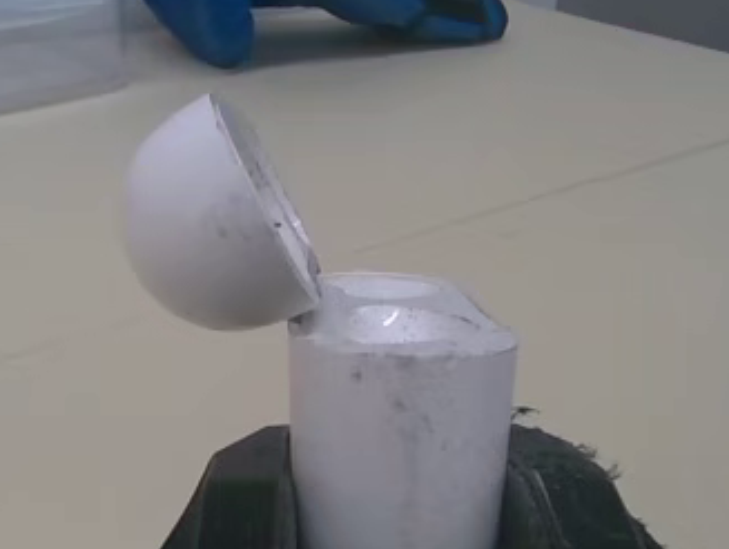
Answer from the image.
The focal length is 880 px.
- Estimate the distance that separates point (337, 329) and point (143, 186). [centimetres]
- Around 2.1 centimeters
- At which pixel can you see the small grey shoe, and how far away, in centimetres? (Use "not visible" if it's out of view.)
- not visible
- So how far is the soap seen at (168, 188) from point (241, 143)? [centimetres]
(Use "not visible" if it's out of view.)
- not visible
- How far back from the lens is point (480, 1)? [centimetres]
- Around 68.4 centimeters
